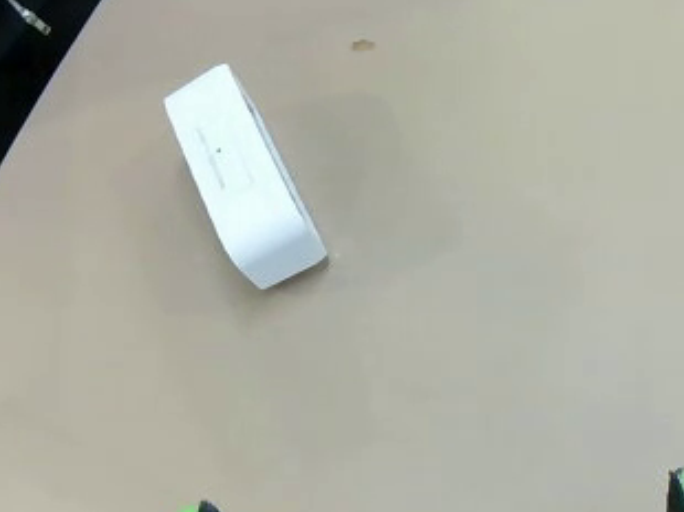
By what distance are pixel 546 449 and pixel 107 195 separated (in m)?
0.349

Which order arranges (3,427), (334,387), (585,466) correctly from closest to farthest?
(585,466) < (334,387) < (3,427)

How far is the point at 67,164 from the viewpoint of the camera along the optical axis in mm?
580

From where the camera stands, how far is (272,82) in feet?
1.861

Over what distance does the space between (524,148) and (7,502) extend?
418mm

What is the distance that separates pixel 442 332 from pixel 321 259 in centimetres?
9.1

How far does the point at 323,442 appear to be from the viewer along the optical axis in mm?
465

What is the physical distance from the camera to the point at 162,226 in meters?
0.542

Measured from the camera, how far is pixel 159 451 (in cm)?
48.4

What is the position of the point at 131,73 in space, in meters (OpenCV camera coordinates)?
(-0.165, -0.142, 0.599)

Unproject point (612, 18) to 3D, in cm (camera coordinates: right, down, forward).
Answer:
(19.1, -17.1, 53.2)

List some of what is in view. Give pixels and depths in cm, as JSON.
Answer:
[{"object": "clock", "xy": [246, 175], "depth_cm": 46.0}]

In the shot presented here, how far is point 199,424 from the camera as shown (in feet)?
1.589

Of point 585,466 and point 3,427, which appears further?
point 3,427

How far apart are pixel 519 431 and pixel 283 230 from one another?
17.7cm

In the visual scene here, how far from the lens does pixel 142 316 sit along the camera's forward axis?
520mm

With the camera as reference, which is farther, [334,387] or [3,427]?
[3,427]

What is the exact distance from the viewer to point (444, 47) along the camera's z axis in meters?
0.550
